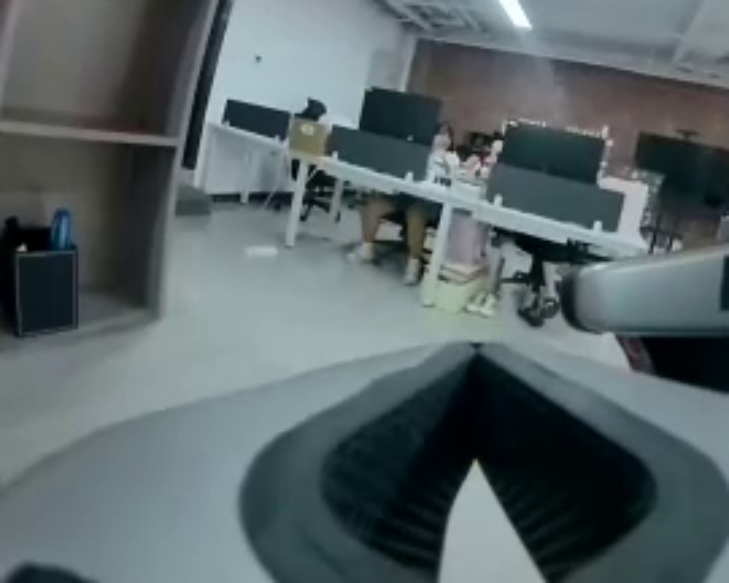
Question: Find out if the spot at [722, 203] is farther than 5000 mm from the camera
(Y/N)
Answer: N

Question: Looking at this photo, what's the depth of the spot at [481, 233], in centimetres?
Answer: 234.8 cm

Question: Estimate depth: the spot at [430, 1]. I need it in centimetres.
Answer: 329.0 cm

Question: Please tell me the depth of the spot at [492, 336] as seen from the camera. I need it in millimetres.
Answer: 2204 mm

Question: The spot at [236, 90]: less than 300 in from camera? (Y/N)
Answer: Y

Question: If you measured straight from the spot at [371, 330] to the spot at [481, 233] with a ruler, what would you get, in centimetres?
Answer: 87.2 cm

